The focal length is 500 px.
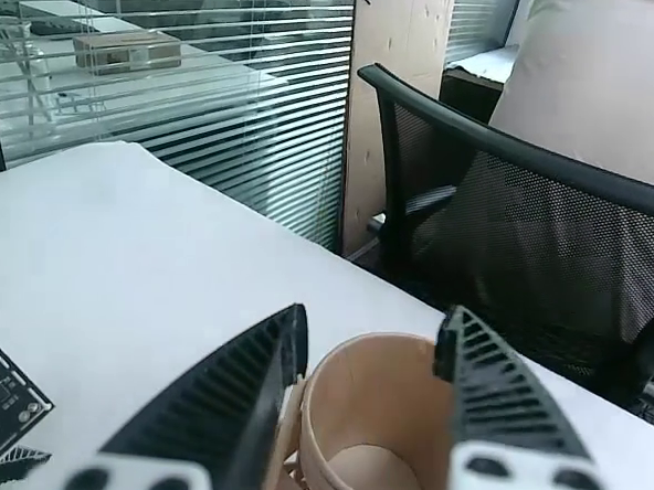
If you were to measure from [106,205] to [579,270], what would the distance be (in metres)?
0.59

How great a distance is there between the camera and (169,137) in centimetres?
91.7

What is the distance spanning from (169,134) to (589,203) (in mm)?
697

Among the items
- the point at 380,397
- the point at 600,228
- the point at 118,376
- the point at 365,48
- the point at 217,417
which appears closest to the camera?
the point at 217,417

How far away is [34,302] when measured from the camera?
46.0cm

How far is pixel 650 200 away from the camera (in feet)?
1.61

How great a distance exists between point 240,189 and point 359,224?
36.2cm

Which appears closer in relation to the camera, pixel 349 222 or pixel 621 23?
pixel 621 23

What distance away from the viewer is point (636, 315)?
61.9 centimetres

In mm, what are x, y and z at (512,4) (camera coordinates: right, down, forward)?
(702, -912, 1894)

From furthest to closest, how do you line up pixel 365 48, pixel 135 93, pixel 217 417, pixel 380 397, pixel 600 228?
pixel 365 48, pixel 135 93, pixel 600 228, pixel 380 397, pixel 217 417

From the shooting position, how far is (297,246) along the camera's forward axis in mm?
585

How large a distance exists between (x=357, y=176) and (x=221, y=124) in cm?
37.7

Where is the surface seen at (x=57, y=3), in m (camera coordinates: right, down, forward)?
(-0.374, -0.336, 0.687)

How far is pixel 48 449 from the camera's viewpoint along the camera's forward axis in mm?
350

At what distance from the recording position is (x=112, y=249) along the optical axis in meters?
0.54

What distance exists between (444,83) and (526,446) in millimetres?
1666

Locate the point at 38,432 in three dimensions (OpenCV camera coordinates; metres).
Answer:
(-0.206, 0.134, 0.360)

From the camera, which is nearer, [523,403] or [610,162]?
[523,403]

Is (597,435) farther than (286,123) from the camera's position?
No

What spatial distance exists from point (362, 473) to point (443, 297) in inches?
23.31

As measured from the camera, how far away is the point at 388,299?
0.53 metres

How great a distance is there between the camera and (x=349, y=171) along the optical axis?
1212mm
